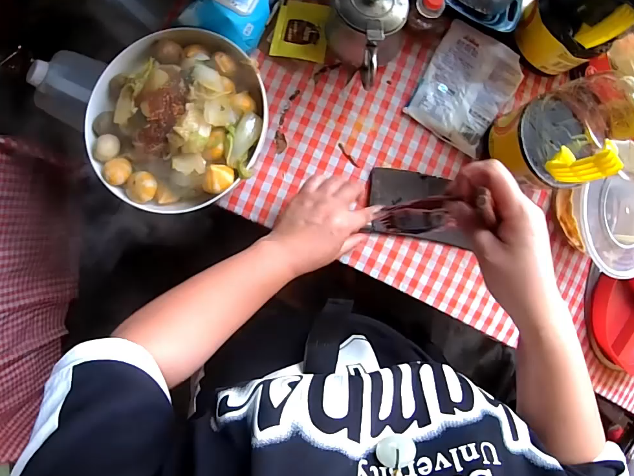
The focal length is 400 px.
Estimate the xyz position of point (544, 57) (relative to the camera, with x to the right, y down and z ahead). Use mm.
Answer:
(313, -240, 430)

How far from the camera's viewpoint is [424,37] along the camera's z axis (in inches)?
19.01

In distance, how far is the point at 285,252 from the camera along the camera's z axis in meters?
0.41

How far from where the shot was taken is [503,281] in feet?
0.87

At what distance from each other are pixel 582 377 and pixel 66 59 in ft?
2.65

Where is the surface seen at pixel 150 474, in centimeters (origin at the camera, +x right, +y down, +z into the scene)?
(-8.6, 12.9, 17.4)

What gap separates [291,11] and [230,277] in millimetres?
364

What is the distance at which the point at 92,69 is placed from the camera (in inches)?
21.42

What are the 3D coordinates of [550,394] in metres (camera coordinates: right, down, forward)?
(0.198, 0.122, 0.268)

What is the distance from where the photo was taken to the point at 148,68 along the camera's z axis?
417 mm

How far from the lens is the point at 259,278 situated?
39.6cm

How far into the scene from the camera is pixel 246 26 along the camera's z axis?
1.382 feet

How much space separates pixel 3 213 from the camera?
71.0 centimetres

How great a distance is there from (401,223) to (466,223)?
7.2 centimetres

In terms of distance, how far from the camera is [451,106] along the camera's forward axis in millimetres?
477
